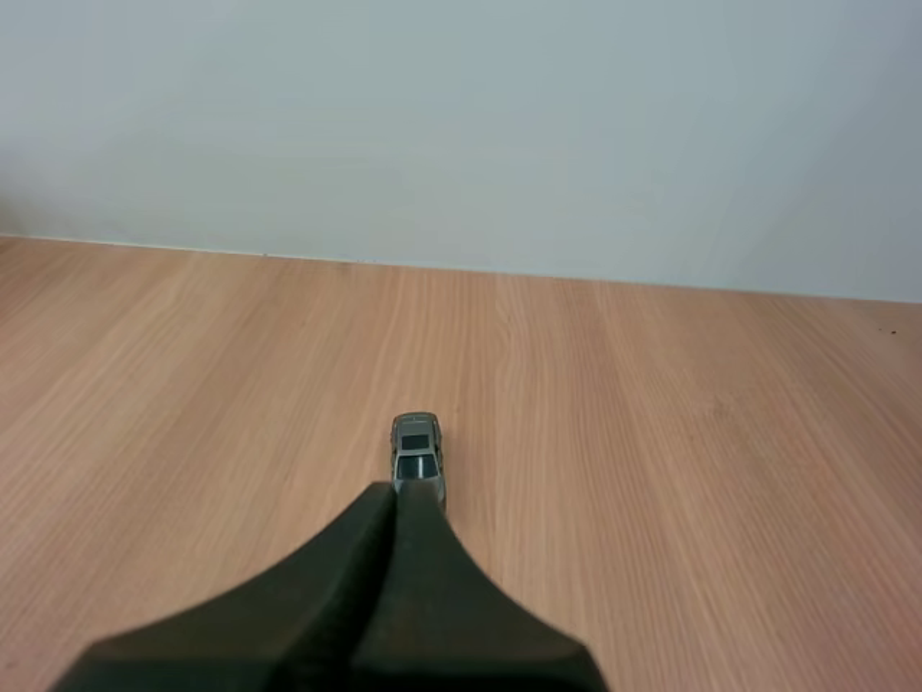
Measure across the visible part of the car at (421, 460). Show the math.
Physical span: about 2.6 cm
Endpoints: (391, 461), (443, 460)
Apparent span = sqrt((443 - 391)^2 + (461 - 460)^2) = 52 px
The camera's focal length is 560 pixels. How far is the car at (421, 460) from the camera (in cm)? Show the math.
Distance from the camera = focal length * physical span / apparent span = 560 * 2.6 / 52 = 28.0 cm
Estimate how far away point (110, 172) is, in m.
0.450
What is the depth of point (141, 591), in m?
0.231
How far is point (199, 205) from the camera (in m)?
0.464
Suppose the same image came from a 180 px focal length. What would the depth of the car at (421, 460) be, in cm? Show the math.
Distance from the camera = focal length * physical span / apparent span = 180 * 2.6 / 52 = 9.0 cm
